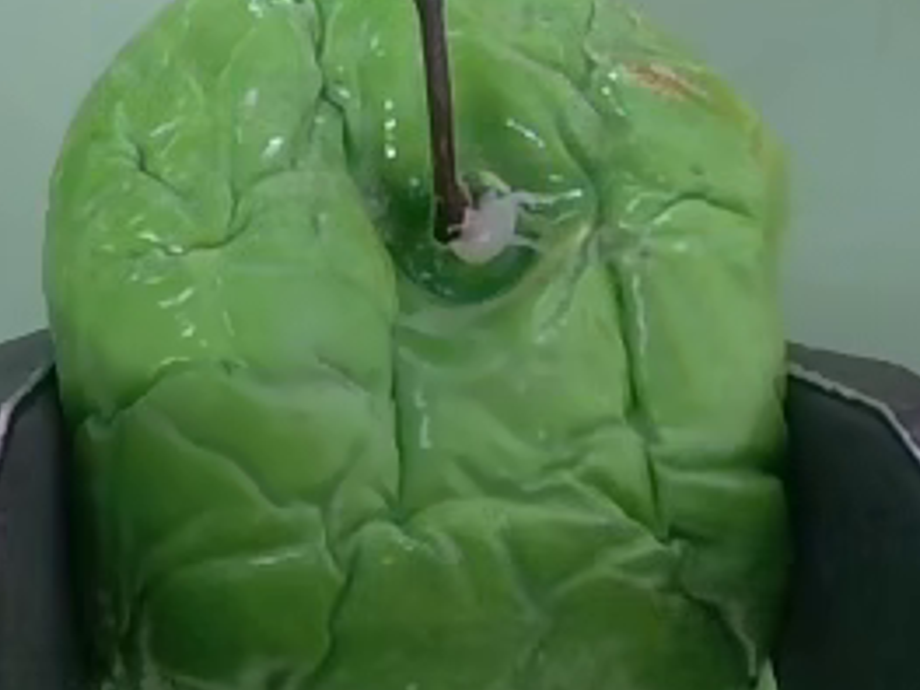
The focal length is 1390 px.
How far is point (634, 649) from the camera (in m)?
0.079
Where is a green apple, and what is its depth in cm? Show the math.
Pixel: (411, 253)
Endpoints: (71, 423), (781, 423)
Size in pixels = 781 - 71 = 710 px
Physical size ≈ 4.3 cm
Depth = focal length * physical size / size in pixels = 1390 * 4.3 / 710 = 8.4 cm
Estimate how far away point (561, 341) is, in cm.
8.2
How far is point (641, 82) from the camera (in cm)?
9.2
